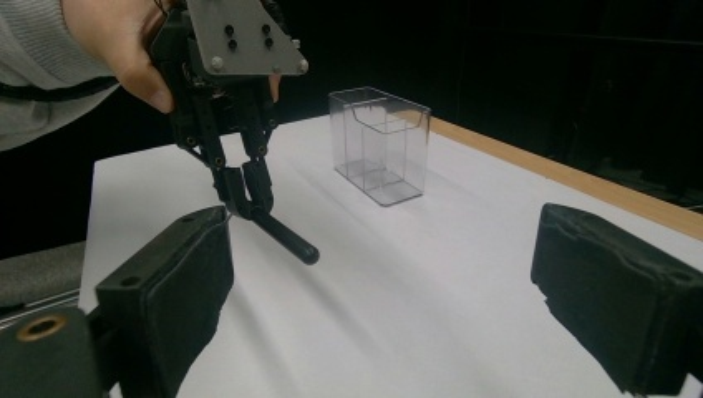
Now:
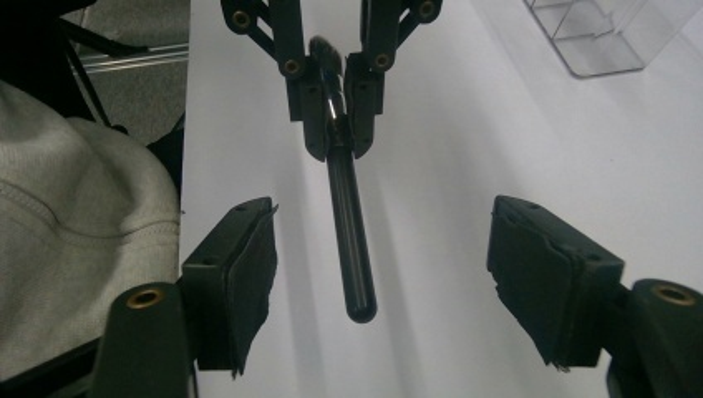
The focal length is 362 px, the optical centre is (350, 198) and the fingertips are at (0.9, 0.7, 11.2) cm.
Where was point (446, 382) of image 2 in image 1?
out of view
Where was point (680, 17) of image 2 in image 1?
[422, 161]
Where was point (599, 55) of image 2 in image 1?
[394, 192]
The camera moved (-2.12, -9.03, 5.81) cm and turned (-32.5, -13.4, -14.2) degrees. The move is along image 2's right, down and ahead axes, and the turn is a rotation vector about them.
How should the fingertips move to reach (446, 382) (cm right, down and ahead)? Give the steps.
Match in image 1: out of view, so can't triangulate
Depth ≈ 17.5 cm
Right of the camera = (x − centre x) × depth / focal length = (446 − 350) × 17.5 / 362 = 4.6 cm
Down from the camera = (y − centre y) × depth / focal length = (382 − 198) × 17.5 / 362 = 8.9 cm
Offset = (right, down, depth) − fingertips = (4.6, 8.9, 17.5) − (0.9, 0.7, 11.2) = (3.7, 8.2, 6.3) cm
Between the fingers? no
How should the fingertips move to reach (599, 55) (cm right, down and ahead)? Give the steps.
Match in image 1: (394, 192)
Lens distortion: small
Without the rotation = (394, 192) rotated by (32.5, 13.4, 14.2) degrees = (534, -20)
Parallax in y = -20 − 55 = -75 px
Pixels from centre = -20 − 198 = -218 px
Depth = (focal length × move down − pixels from centre × move ahead) / parallax = (362 × (-9.03) − (-218) × 5.81) / (-75) = (-3268.86 − (-1266.58)) / (-75) = -2002.28 / (-75) = 26.7 cm
Right of the camera ≈ 18.6 cm
Down from the camera ≈ -10.7 cm
Offset = (right, down, depth) − fingertips = (18.6, -10.7, 26.7) − (0.9, 0.7, 11.2) = (17.7, -11.4, 15.5) cm
Between the fingers? no
